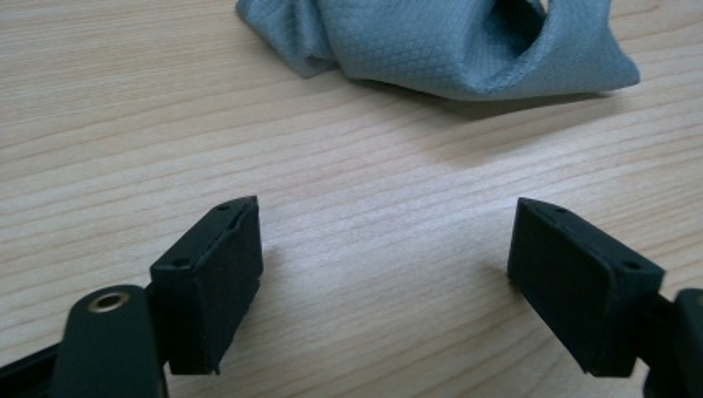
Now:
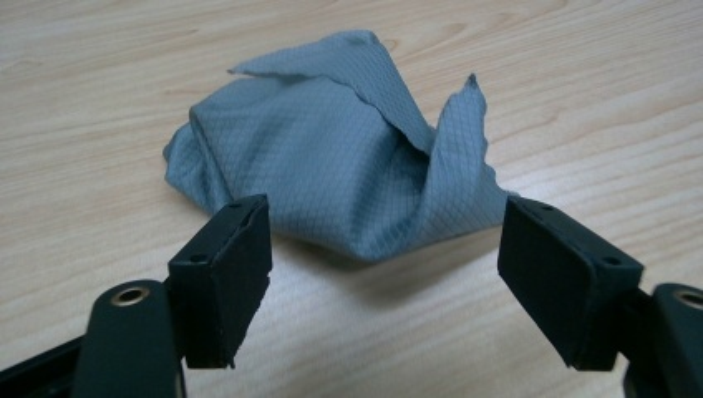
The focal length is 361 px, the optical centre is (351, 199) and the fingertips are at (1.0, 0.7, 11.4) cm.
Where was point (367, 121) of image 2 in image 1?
out of view
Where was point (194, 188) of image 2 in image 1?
[279, 27]
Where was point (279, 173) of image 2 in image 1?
[382, 2]
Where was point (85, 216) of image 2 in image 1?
[156, 59]
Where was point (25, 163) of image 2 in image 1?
[90, 8]
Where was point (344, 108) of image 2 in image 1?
out of view
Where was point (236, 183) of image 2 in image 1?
[332, 12]
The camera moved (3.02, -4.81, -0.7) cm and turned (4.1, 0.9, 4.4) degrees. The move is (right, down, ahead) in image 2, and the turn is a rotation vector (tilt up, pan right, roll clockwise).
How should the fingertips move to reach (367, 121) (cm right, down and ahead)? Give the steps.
Same point in image 1: out of view, so can't triangulate
Depth by eye ≈ 14.1 cm
Right of the camera = (x - centre x) * depth / focal length = (367 - 351) * 14.1 / 361 = 0.6 cm
Down from the camera = (y - centre y) * depth / focal length = (121 - 199) * 14.1 / 361 = -3.0 cm
Offset = (right, down, depth) - fingertips = (0.6, -3.0, 14.1) - (1.0, 0.7, 11.4) = (-0.4, -3.7, 2.7) cm
Would the fingertips close on that exact spot? no
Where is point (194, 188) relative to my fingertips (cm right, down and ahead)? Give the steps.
Same point in image 1: (279, 27)
Lens distortion: small
With the camera's turn undone = (279, 27) rotated by (-4.1, -0.9, -4.4) degrees = (264, 63)
Shift in y = 63 - 188 = -125 px
Pixels from centre = 63 - 199 = -136 px
Depth = (focal length * move down - pixels from centre * move ahead) / shift = (361 * (-4.81) - (-136) * (-0.7)) / (-125) = (-1736.41 - 95.2) / (-125) = -1831.61 / (-125) = 14.7 cm
Right of the camera = (x - centre x) * depth / focal length = (194 - 351) * 14.7 / 361 = -6.4 cm
Down from the camera = (y - centre y) * depth / focal length = (188 - 199) * 14.7 / 361 = -0.4 cm
Offset = (right, down, depth) - fingertips = (-6.4, -0.4, 14.7) - (1.0, 0.7, 11.4) = (-7.4, -1.1, 3.3) cm
Would the fingertips close on that exact spot? no
